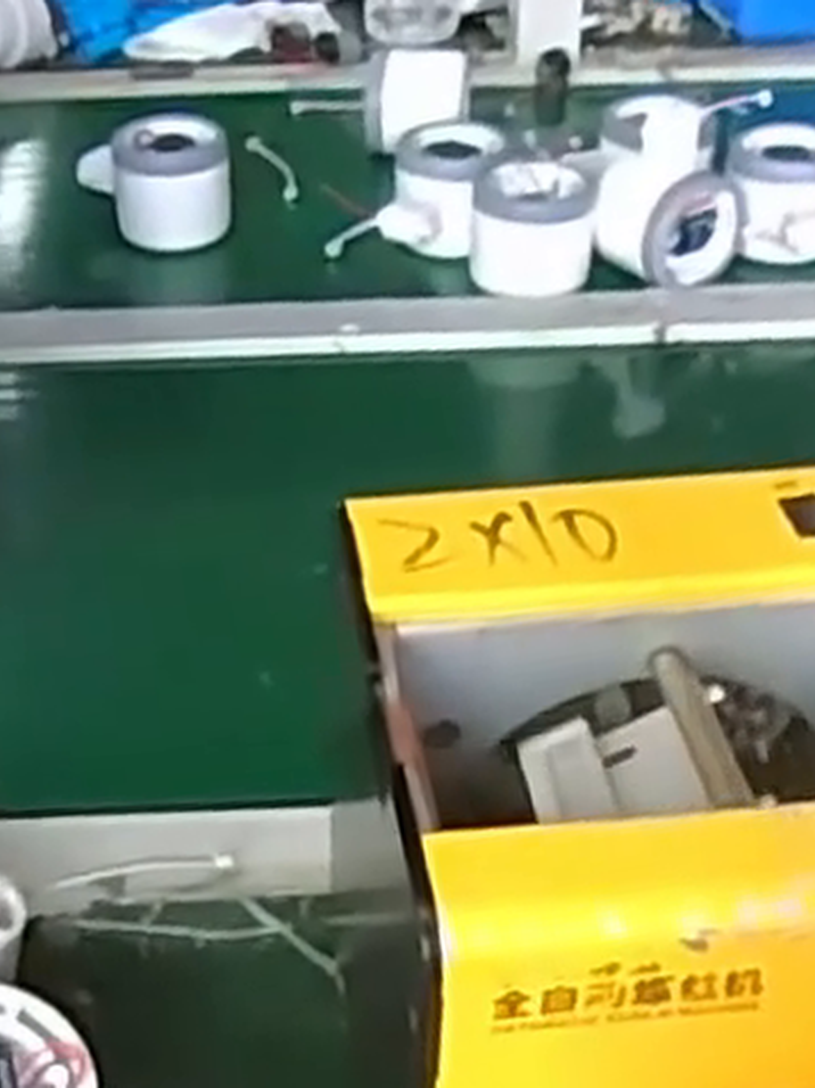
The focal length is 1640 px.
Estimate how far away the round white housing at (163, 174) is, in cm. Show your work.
Endpoints: (76, 178), (231, 178)
Real size ≈ 8.0 cm
Apparent size = 231 − 76 = 155 px
Depth = focal length × real size / apparent size = 1640 × 8.0 / 155 = 84.6 cm
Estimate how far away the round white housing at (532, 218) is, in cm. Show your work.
Endpoints: (532, 156), (532, 297)
Real size ≈ 6.9 cm
Apparent size = 297 − 156 = 141 px
Depth = focal length × real size / apparent size = 1640 × 6.9 / 141 = 80.3 cm
